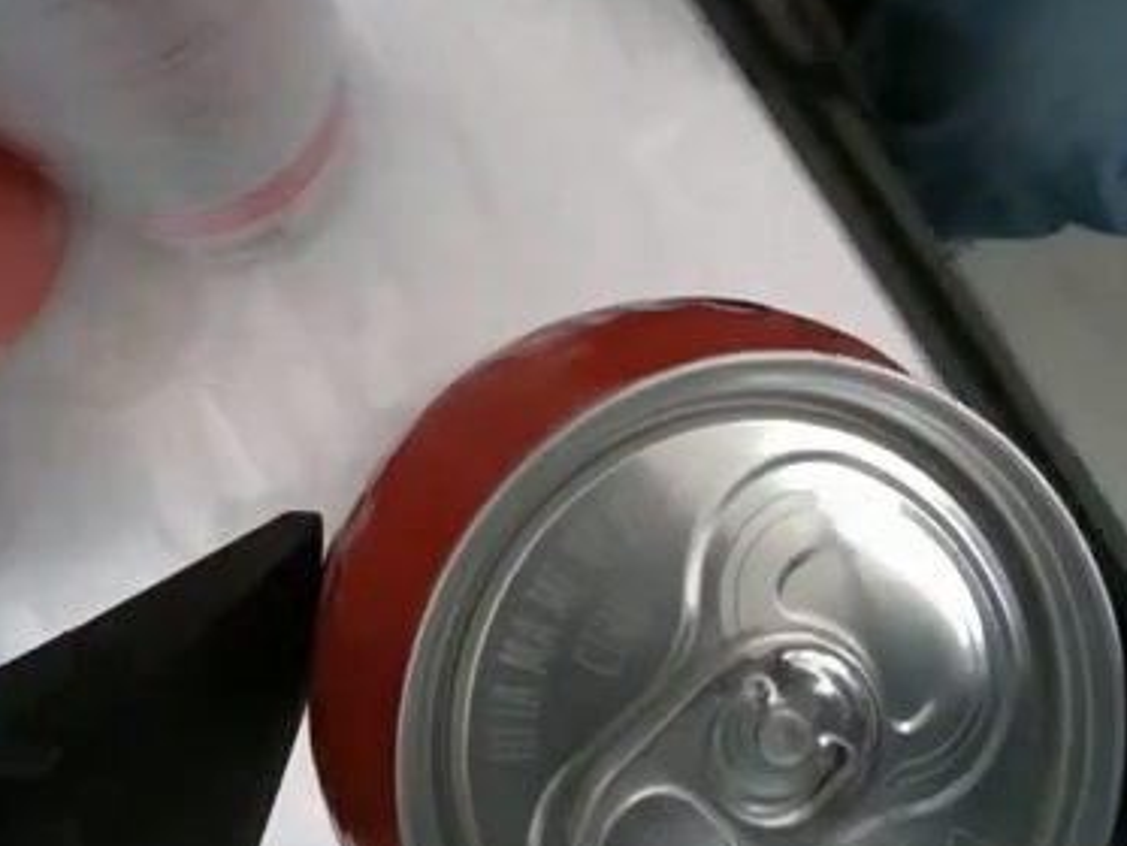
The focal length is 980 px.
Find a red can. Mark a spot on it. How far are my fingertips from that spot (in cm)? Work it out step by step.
Where the fingertips would meet: at (622, 553), depth ≈ 11.0 cm
Red can: at (717, 632), depth ≈ 7.0 cm
Forward = object depth - fingertip depth = 7.0 - 11.0 = -4.0 cm
Right of the fingertips ≈ 0.3 cm
Down from the fingertips ≈ -0.1 cm
Straight-line distance = √(forward² + right² + down²) = √((-4.0)² + 0.3² + (-0.1)²) = 4.0 cm
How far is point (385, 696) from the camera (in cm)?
7.3
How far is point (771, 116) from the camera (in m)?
0.222
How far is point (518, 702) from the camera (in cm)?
6.9
